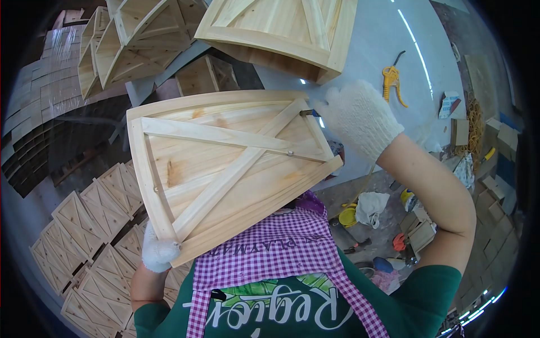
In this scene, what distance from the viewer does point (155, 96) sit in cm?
124.2

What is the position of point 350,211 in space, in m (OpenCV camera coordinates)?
(0.318, 0.144, 0.577)

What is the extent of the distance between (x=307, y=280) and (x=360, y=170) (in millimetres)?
430

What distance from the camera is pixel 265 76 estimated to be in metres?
0.426

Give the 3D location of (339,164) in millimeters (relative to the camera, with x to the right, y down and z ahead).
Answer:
(163, -19, 357)

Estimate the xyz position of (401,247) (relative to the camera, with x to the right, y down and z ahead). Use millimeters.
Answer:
(647, 354, 576)

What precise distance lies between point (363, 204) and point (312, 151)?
1.203 feet

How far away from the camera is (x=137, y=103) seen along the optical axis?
0.832 metres

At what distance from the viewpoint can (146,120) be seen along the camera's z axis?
204mm

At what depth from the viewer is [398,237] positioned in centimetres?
59.0

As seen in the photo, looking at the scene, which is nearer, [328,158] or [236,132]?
[236,132]

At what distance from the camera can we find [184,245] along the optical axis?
0.189 m

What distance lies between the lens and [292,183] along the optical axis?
0.292 m

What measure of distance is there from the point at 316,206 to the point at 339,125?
310 mm

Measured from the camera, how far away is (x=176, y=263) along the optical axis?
6.96 inches

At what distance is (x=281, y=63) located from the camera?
0.389 metres

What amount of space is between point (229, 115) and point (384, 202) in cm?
60.2

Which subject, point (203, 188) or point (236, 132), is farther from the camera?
point (236, 132)

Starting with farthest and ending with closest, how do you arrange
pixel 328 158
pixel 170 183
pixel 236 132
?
pixel 328 158 > pixel 236 132 > pixel 170 183

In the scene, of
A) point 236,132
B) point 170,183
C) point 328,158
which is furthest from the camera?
point 328,158

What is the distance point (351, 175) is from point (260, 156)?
14.70 inches

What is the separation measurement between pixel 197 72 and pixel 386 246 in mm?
1397

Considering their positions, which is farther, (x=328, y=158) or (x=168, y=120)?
(x=328, y=158)
